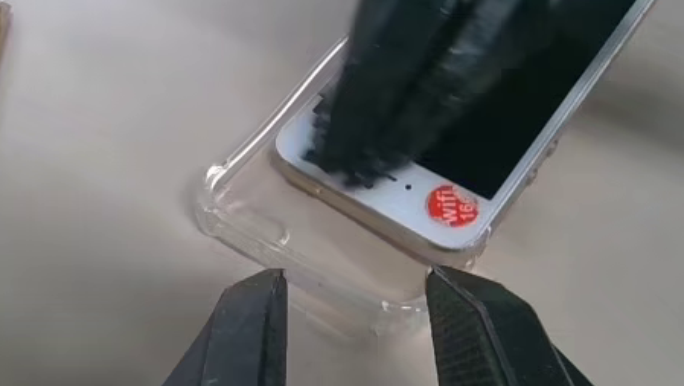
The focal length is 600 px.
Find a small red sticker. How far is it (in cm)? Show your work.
Pixel: (453, 206)
Opposite edges: (429, 194), (474, 220)
Span in pixels = √((474 − 429)² + (220 − 194)²) = 52 px
Physical span ≈ 1.1 cm
Depth = focal length × physical span ÷ span in pixels = 600 × 1.1 ÷ 52 = 12.7 cm
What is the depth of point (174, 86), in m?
0.150
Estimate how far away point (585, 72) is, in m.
0.142
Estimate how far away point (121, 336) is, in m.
0.119
